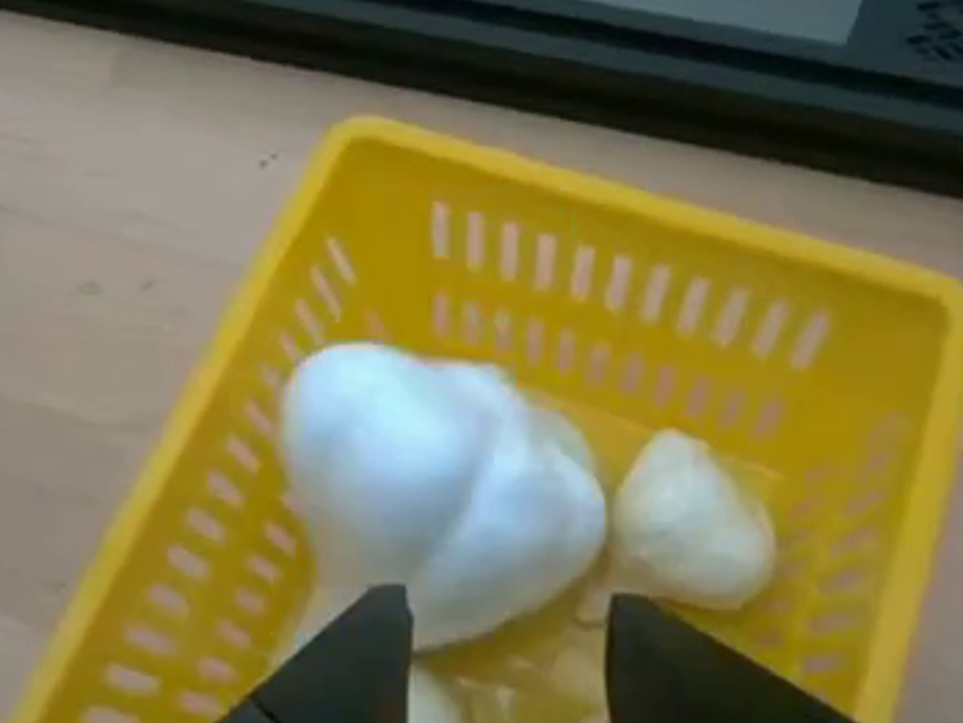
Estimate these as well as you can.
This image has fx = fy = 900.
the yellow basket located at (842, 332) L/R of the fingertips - Right
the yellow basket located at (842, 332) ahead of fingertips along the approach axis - 5.2 cm
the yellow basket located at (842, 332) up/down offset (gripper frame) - 2.5 cm up
